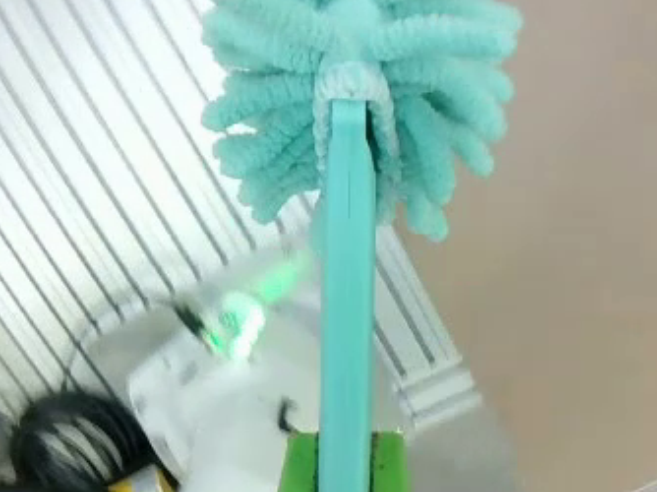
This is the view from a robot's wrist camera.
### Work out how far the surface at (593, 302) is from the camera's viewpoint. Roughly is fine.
47 cm

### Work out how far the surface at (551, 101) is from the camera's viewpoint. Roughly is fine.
43 cm

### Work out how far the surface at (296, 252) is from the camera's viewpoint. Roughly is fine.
62 cm

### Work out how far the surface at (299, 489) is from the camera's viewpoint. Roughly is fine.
12 cm

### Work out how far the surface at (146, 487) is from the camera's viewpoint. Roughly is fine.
63 cm

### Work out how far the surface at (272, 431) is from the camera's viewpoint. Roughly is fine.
48 cm

